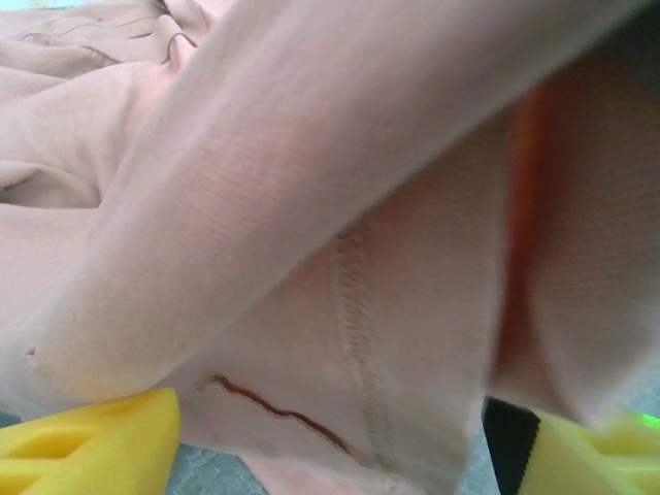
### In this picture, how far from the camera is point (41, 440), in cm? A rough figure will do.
About 6 cm

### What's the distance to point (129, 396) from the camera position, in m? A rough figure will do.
About 0.08 m

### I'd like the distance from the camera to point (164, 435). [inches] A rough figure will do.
About 3 in

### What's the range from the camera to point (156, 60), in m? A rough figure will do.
About 0.37 m

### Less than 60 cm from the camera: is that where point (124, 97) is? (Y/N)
Y

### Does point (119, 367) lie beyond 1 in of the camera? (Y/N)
Y

